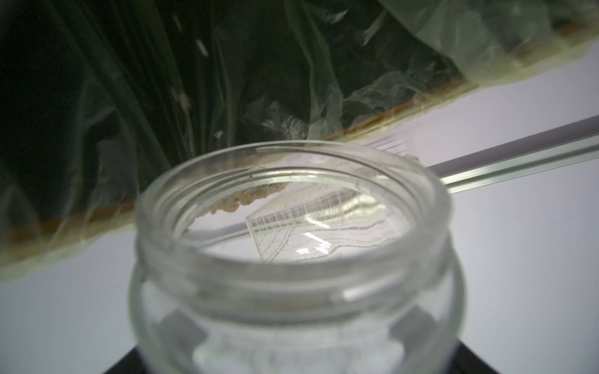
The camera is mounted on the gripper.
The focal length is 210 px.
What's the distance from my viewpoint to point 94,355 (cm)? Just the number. 47.1
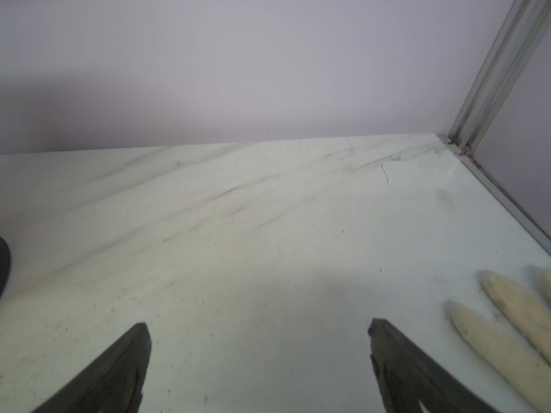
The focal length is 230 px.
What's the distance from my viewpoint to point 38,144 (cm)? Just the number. 40.1
